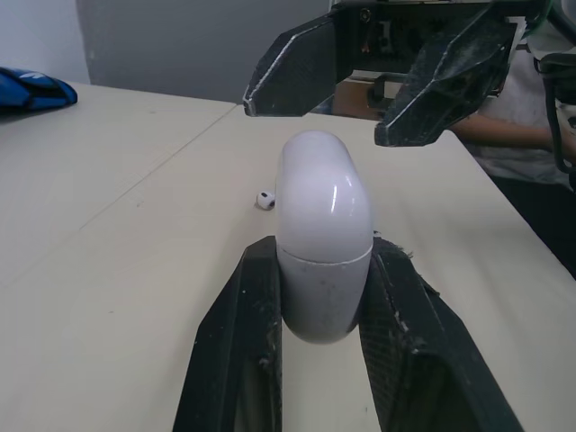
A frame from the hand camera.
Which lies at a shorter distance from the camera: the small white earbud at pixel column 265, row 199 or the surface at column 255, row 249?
the surface at column 255, row 249

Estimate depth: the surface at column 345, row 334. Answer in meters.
0.080 m

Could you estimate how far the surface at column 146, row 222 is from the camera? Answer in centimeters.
30.6 cm

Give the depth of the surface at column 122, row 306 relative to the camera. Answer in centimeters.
22.4 cm

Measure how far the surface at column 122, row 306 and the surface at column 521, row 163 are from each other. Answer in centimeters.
102.4 cm

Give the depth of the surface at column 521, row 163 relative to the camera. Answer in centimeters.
92.8 cm

